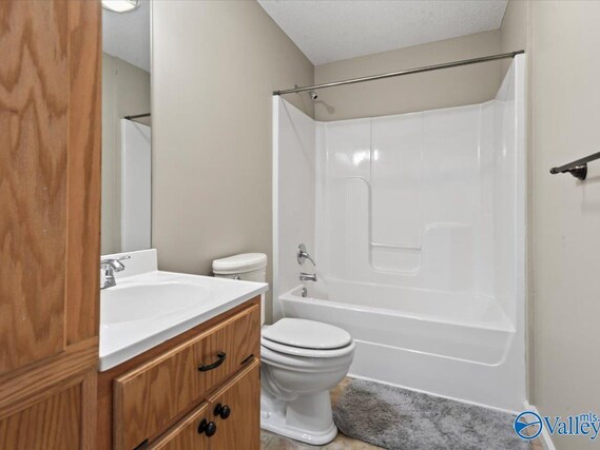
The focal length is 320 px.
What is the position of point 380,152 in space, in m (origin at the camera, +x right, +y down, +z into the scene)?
(0.70, -0.64, 2.84)

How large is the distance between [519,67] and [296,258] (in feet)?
6.05

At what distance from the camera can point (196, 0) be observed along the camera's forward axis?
5.17 feet

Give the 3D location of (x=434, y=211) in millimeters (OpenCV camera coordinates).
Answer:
(1107, -113, 2689)

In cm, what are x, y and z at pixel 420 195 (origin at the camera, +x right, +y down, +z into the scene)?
(100, -25, 273)

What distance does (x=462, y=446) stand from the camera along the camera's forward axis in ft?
4.92

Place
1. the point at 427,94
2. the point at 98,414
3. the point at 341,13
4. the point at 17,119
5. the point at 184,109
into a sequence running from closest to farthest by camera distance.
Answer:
the point at 17,119
the point at 98,414
the point at 184,109
the point at 341,13
the point at 427,94

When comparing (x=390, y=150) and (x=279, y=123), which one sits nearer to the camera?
(x=279, y=123)

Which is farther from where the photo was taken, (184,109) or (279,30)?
(279,30)

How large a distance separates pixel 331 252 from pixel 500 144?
5.06 ft

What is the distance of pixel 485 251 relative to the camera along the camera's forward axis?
252cm

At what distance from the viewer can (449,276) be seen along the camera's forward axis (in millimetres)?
2637

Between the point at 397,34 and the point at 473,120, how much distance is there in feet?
2.96

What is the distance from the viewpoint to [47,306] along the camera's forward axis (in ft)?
1.46

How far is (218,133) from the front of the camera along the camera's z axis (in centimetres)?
174

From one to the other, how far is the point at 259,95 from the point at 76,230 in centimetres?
187

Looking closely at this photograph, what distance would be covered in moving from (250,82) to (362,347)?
1834mm

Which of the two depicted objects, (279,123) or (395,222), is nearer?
(279,123)

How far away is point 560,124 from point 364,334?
1457 mm

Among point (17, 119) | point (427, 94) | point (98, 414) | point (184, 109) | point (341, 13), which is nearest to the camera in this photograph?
point (17, 119)

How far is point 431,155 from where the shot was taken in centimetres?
269

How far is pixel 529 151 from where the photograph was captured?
5.75 ft

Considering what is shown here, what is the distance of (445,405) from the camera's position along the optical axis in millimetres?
1810
